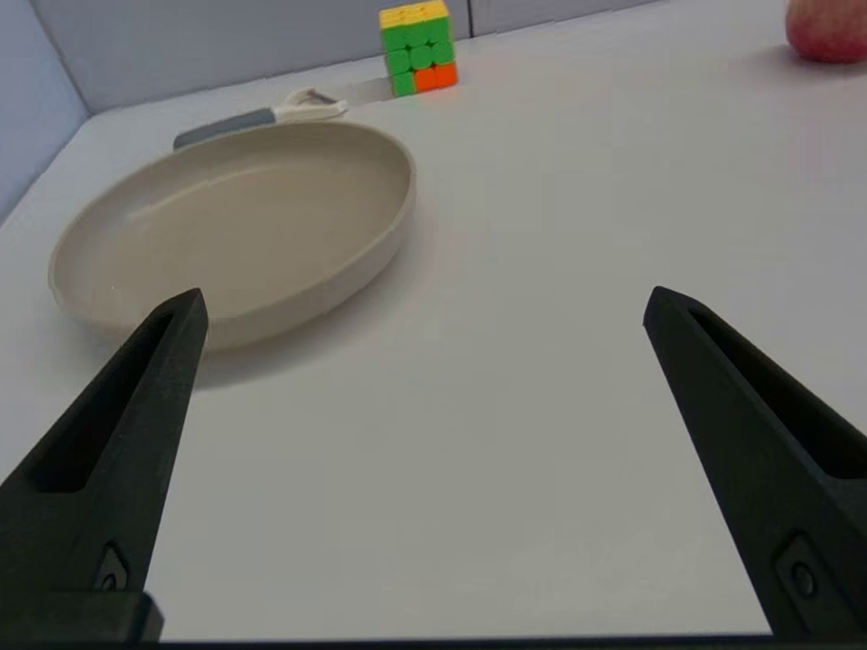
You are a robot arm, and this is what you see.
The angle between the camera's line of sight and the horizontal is 42°.
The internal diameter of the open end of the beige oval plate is 8 in.
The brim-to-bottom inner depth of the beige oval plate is 1 in.
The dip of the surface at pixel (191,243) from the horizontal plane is 1°.
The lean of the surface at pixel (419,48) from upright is 1°.
